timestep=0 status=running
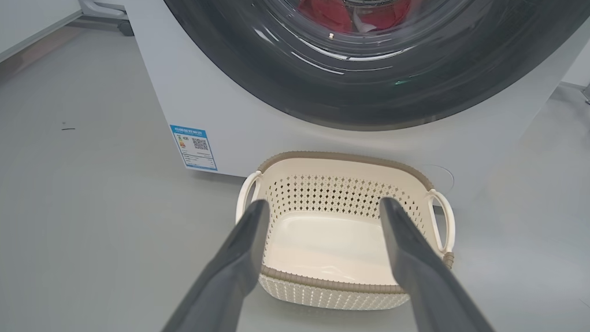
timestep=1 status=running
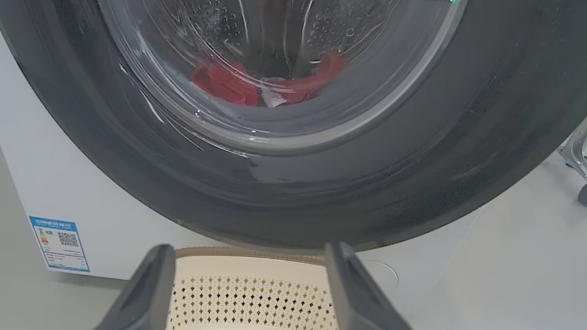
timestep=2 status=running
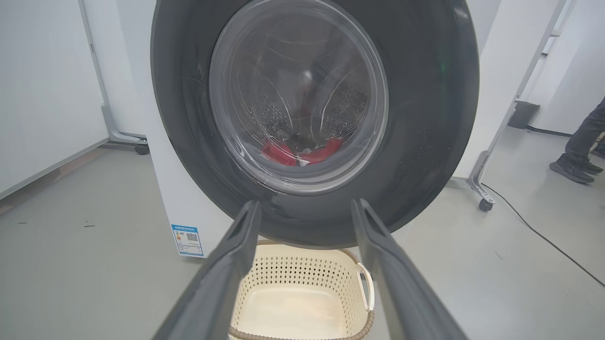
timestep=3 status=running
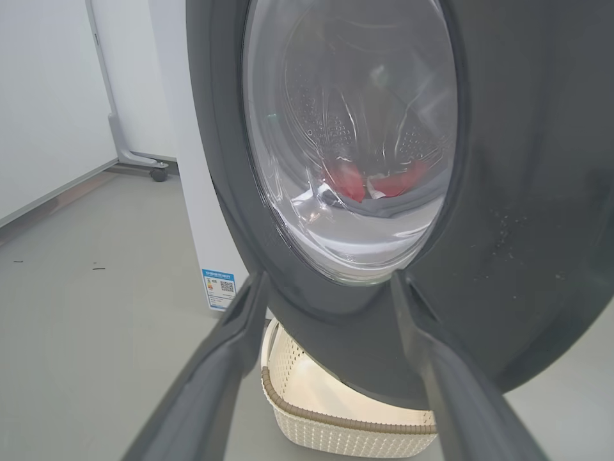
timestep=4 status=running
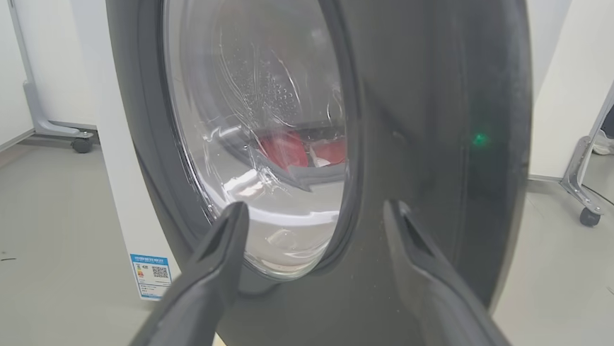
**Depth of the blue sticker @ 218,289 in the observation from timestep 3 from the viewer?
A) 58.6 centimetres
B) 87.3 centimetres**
A) 58.6 centimetres

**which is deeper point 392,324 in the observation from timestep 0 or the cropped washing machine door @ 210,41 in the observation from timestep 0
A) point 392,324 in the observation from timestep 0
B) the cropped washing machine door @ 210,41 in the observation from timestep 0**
A) point 392,324 in the observation from timestep 0

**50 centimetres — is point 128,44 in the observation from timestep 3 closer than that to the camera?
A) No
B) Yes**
A) No

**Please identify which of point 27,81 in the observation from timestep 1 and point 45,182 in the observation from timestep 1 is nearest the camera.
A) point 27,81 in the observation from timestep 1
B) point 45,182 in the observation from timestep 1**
A) point 27,81 in the observation from timestep 1

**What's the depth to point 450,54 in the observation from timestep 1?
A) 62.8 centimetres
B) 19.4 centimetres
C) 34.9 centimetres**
C) 34.9 centimetres

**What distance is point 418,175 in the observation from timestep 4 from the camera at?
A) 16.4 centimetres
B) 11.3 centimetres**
B) 11.3 centimetres

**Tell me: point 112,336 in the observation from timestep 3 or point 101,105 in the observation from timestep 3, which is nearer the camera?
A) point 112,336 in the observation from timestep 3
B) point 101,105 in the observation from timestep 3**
A) point 112,336 in the observation from timestep 3

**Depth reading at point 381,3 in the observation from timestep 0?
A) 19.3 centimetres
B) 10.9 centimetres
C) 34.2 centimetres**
C) 34.2 centimetres

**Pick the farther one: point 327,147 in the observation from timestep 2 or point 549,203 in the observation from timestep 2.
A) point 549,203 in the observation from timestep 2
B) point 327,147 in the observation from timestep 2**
A) point 549,203 in the observation from timestep 2

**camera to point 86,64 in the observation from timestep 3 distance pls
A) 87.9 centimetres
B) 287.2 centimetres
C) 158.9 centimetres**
A) 87.9 centimetres

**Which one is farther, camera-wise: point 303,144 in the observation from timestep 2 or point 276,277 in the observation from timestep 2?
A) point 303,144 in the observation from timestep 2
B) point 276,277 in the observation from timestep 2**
B) point 276,277 in the observation from timestep 2

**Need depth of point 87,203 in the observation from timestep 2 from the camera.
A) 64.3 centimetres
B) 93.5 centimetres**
A) 64.3 centimetres

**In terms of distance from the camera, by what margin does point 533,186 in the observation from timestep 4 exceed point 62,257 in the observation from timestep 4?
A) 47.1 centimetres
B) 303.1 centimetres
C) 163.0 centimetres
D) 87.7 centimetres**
A) 47.1 centimetres

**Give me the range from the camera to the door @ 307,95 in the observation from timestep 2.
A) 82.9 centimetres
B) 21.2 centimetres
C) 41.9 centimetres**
C) 41.9 centimetres

